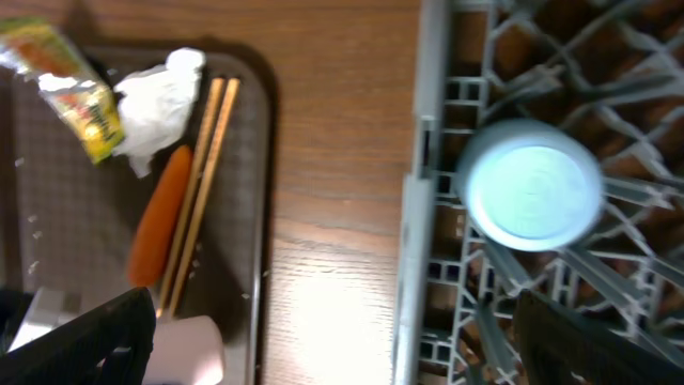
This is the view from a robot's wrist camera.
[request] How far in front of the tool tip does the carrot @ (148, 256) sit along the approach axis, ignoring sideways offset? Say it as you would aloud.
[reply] nineteen centimetres
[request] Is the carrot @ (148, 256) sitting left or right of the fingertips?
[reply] left
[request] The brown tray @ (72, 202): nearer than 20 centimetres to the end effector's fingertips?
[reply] no
